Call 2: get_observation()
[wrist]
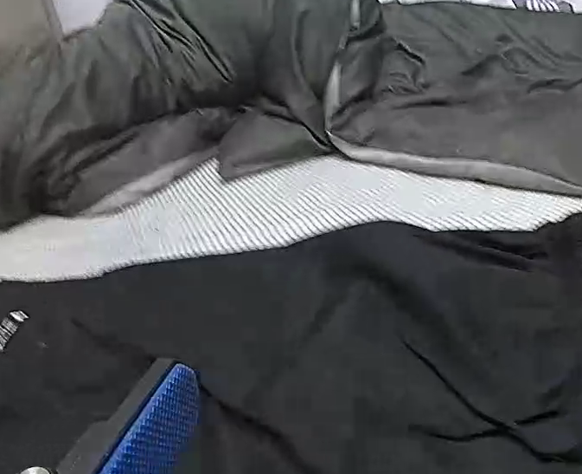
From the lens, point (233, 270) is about 0.565 m away.
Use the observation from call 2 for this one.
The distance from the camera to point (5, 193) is 0.879 m.
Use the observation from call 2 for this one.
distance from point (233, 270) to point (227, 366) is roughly 0.163 m
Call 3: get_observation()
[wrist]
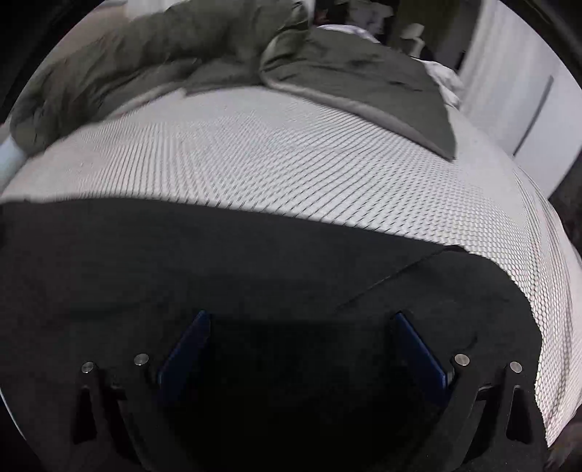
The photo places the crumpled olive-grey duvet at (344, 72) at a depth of 0.425 m.
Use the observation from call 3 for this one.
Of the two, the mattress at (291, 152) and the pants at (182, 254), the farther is the mattress.
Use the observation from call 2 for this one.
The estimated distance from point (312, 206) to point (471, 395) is 0.417 m.
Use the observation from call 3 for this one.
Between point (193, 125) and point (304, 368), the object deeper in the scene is point (193, 125).
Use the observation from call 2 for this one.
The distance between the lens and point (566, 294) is 0.392 m.
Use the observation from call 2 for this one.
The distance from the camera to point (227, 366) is 0.417 m.
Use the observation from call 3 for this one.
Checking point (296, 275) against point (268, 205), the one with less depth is point (296, 275).
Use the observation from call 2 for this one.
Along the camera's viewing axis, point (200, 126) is 0.964 m out.
